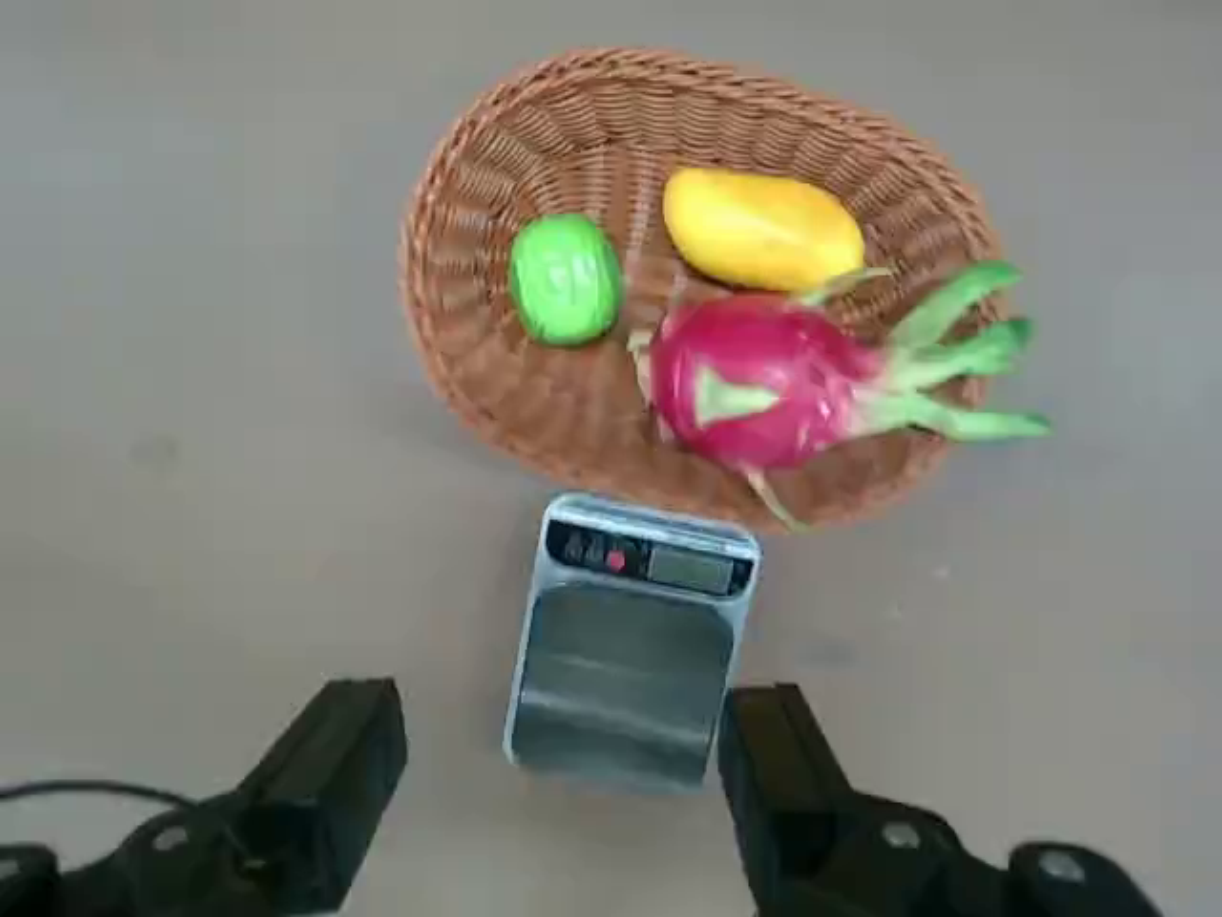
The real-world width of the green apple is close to 6.5 cm.
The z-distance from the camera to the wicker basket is 46.6 cm.
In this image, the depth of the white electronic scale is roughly 50.7 cm.
